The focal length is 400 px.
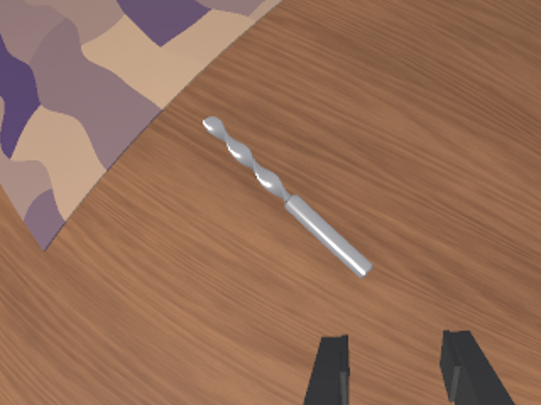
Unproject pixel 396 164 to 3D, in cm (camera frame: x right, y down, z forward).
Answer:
(4.3, -1.3, 13.0)

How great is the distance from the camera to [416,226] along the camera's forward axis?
0.124 m

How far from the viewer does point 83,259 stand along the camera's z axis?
0.445 ft

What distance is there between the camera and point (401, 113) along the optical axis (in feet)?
0.441

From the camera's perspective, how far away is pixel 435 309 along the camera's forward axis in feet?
0.384

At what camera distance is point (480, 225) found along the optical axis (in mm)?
121

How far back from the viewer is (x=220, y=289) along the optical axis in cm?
12.7

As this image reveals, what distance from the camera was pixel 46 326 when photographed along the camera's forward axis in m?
0.131

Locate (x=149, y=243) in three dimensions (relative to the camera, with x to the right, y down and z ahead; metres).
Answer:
(-0.042, 0.014, 0.134)

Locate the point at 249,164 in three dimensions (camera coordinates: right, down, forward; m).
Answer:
(-0.007, -0.013, 0.132)

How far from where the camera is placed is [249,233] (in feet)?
0.428

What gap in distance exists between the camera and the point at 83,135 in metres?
0.146
